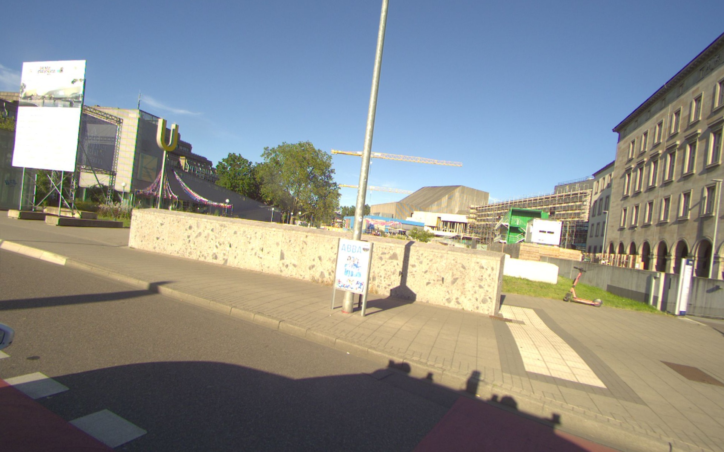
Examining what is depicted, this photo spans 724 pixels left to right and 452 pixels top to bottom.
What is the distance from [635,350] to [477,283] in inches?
131

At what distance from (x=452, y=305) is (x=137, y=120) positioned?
5522 cm

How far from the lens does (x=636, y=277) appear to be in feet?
52.0

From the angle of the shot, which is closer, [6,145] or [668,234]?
[6,145]

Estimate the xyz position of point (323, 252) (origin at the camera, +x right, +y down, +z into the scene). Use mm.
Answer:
(-1114, 450, 10281)

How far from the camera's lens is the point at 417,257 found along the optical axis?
9536mm

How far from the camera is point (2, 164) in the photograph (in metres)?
19.7

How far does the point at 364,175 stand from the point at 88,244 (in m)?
10.0

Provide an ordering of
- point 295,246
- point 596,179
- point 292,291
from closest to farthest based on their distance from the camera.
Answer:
point 292,291, point 295,246, point 596,179

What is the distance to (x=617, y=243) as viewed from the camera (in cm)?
4786

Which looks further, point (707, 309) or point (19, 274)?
point (707, 309)

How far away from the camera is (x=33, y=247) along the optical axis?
9.21 m

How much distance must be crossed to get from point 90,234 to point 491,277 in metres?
15.0

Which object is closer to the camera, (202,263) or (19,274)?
(19,274)

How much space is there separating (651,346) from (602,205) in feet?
232

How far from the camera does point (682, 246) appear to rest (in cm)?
3359

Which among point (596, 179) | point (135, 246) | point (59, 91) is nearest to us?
point (135, 246)

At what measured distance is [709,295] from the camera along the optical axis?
55.1 feet

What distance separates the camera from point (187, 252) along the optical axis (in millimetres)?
11656

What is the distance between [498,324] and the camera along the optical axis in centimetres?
780

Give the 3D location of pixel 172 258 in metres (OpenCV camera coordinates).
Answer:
(-5.84, 0.66, 11.40)

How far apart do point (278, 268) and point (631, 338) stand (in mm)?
8618

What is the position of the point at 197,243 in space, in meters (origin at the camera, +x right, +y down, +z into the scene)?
(-5.15, 0.23, 11.52)
